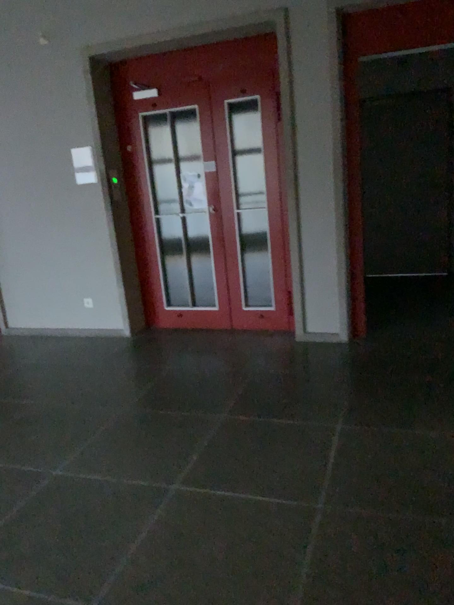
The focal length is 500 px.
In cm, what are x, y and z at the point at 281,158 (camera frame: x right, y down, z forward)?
(44, -110, 402)

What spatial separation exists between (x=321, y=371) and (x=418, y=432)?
96 centimetres

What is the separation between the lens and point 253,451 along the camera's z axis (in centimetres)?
258

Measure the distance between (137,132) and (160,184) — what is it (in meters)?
0.49

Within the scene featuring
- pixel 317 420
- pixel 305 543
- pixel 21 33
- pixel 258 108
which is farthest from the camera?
pixel 21 33

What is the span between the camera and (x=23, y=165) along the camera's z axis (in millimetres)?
4625

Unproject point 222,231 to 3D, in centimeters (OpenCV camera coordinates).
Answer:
(-3, -56, 436)

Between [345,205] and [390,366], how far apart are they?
4.04 ft

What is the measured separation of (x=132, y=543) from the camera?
6.57ft

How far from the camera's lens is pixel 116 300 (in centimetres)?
466

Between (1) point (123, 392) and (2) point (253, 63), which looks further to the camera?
(2) point (253, 63)

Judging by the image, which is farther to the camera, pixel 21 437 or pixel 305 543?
pixel 21 437

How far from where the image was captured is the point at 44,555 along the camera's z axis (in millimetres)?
1985

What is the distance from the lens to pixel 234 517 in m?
2.10

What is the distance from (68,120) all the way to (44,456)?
2.91 meters

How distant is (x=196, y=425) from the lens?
2.91m

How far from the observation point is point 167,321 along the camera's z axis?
4719 millimetres

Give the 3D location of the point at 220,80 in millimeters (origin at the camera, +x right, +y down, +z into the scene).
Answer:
(-49, -1735, 4055)

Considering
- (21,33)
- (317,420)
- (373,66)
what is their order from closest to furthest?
1. (317,420)
2. (373,66)
3. (21,33)

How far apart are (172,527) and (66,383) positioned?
6.34 feet

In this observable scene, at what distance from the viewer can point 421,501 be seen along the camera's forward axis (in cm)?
210

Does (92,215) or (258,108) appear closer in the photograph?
(258,108)

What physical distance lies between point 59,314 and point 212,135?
2.28 metres
